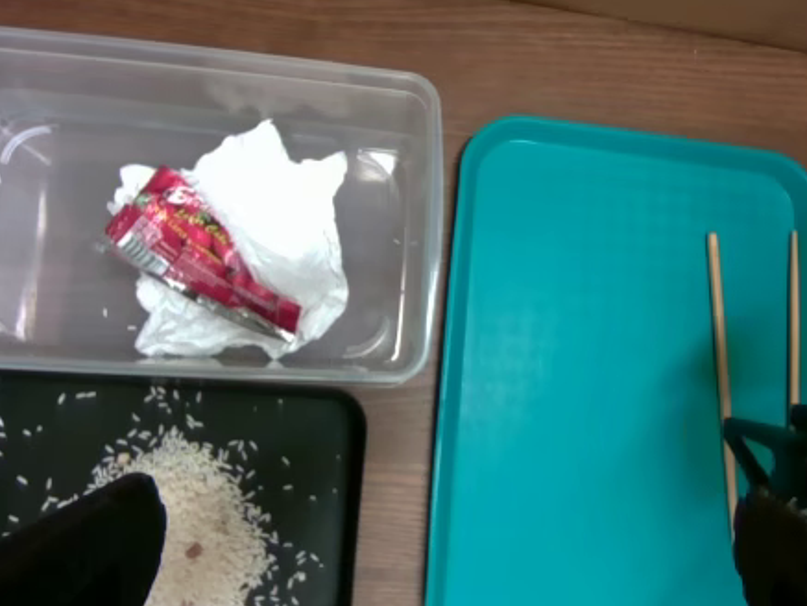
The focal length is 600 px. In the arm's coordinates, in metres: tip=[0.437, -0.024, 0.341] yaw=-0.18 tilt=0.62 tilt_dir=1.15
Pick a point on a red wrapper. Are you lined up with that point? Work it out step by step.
Red wrapper: pixel (165, 231)
Spot straight below the gripper: (367, 410)
Offset right in the image ≈ -0.132 m
Offset up in the image ≈ 0.111 m
Image right, in the arm's axes = (cos(yaw), sin(yaw)) = (cos(-0.18), sin(-0.18)) = (0.984, -0.179)
Image up, in the arm's axes = (-sin(yaw), cos(yaw)) = (0.179, 0.984)
Move = offset right * image right + offset up * image up = -0.132 * (0.984, -0.179) + 0.111 * (0.179, 0.984) = (-0.110, 0.133) m
New position = tip + move = (0.437, -0.024) + (-0.110, 0.133) = (0.327, 0.109) m
Length of the move = sqrt((-0.110)^2 + 0.133^2) = 0.173 m
Lined up (within 0.02 m)? 0.173 >= 0.02, so no
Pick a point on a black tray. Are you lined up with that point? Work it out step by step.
Black tray: pixel (305, 422)
Spot straight below the gripper: (367, 410)
Offset right in the image ≈ -0.043 m
Offset up in the image ≈ -0.009 m
Image right, in the arm's axes = (cos(yaw), sin(yaw)) = (cos(-0.18), sin(-0.18)) = (0.984, -0.179)
Image up, in the arm's axes = (-sin(yaw), cos(yaw)) = (0.179, 0.984)
Move = offset right * image right + offset up * image up = -0.043 * (0.984, -0.179) + (-0.009) * (0.179, 0.984) = (-0.044, -0.001) m
New position = tip + move = (0.437, -0.024) + (-0.044, -0.001) = (0.393, -0.025) m
Length of the move = sqrt((-0.044)^2 + (-0.001)^2) = 0.044 m
Lined up (within 0.02 m)? 0.044 >= 0.02, so no
